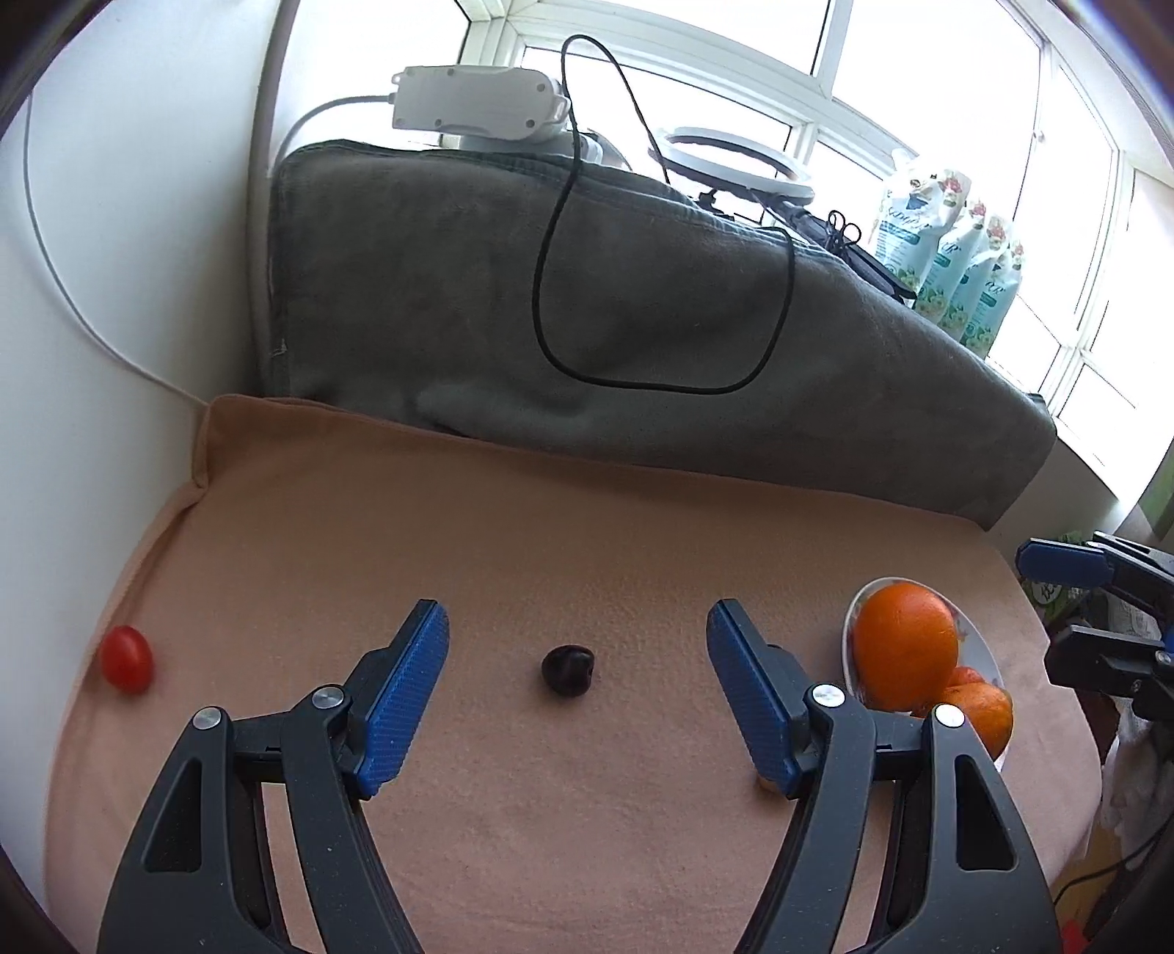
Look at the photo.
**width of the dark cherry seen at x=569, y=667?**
2.4 centimeters

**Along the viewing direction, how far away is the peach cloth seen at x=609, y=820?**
15.3 centimeters

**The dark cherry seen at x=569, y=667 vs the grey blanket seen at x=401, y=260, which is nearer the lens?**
the dark cherry

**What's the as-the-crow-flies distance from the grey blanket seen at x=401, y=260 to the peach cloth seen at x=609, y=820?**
31.3 centimeters

